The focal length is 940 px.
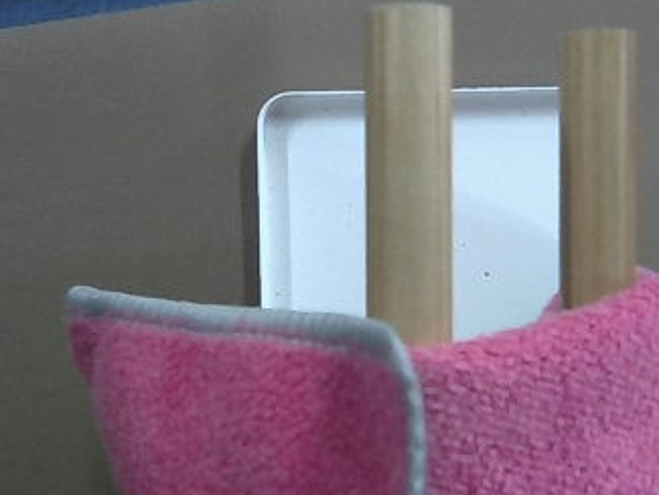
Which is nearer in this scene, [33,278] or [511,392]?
[511,392]

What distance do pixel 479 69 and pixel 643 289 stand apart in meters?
0.138

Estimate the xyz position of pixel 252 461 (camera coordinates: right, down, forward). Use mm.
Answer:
(-14, 39, 175)

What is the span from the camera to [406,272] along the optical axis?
162 mm

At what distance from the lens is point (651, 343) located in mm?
165

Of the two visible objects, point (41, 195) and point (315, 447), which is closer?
point (315, 447)

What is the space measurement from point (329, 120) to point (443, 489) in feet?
0.528

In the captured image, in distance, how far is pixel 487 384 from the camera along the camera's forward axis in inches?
6.09

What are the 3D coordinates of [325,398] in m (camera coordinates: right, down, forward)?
(-0.001, 0.027, 0.169)

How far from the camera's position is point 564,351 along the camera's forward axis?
15.8cm

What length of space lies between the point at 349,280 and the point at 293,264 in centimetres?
1.9

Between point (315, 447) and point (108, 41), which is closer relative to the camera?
point (315, 447)

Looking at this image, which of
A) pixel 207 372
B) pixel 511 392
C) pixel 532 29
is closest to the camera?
pixel 511 392

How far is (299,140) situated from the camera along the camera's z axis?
0.295 meters

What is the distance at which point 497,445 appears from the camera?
0.155m

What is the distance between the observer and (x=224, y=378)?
0.178m

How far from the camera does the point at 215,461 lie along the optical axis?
0.586ft

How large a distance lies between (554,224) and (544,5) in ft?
0.227

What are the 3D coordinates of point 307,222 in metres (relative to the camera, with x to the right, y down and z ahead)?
(-0.007, -0.008, 0.296)

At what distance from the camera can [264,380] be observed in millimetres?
175

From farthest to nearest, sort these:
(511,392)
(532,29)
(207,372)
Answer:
(532,29) > (207,372) > (511,392)

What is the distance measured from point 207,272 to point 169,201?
0.025m

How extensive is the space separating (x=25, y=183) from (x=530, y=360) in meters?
0.195
